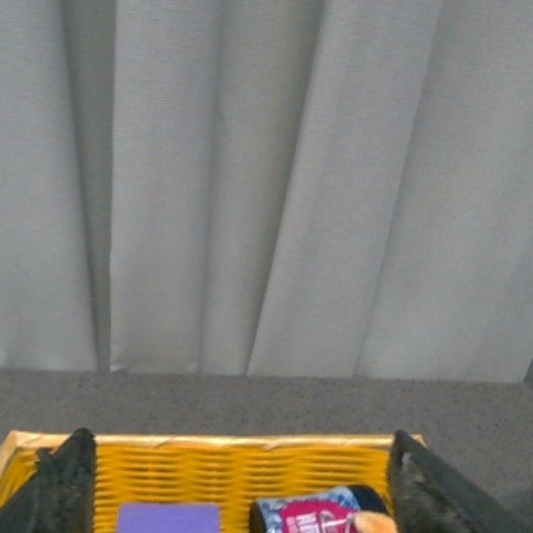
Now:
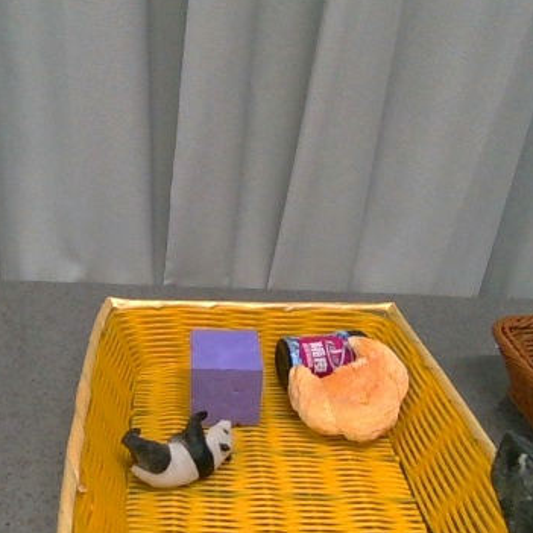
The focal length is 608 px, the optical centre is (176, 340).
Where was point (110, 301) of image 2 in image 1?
[14, 436]
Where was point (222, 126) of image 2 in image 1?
[178, 175]
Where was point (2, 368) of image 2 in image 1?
out of view
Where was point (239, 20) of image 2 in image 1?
[197, 24]
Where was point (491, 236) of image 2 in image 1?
out of view
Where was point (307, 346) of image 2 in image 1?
[293, 523]
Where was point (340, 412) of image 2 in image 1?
out of view
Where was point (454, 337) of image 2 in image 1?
[498, 456]
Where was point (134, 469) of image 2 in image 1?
out of view
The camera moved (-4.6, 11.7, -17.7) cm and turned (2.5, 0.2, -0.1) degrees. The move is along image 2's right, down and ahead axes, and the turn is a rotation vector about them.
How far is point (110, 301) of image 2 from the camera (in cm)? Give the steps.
Match in image 1: (14, 436)
Lens distortion: small
With the camera's turn undone = (14, 436) rotated by (-2.5, -0.2, 0.1) degrees = (10, 463)
Shift in y = 463 - 301 = 162 px
Pixels from centre = 463 - 340 = 123 px
Depth = (focal length * move down - pixels from centre * move ahead) / shift = (608 * 11.7 - 123 * (-17.7)) / 162 = (7113.6 - (-2177.1)) / 162 = 9290.7 / 162 = 57.4 cm
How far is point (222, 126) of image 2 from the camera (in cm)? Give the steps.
Match in image 1: (178, 175)
Lens distortion: small
With the camera's turn undone = (178, 175) rotated by (-2.5, -0.2, 0.1) degrees = (176, 203)
Shift in y = 203 - 126 = 77 px
Pixels from centre = 203 - 340 = -137 px
Depth = (focal length * move down - pixels from centre * move ahead) / shift = (608 * 11.7 - (-137) * (-17.7)) / 77 = (7113.6 - 2424.9) / 77 = 4688.7 / 77 = 60.9 cm
